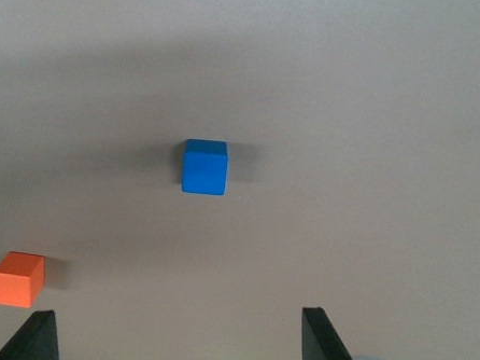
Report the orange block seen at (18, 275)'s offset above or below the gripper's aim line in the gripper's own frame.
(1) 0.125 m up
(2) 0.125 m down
(2) 0.125 m down
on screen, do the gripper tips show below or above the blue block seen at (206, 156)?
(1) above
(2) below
(2) below
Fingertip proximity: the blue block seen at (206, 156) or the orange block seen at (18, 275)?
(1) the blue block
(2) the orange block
(1) the blue block
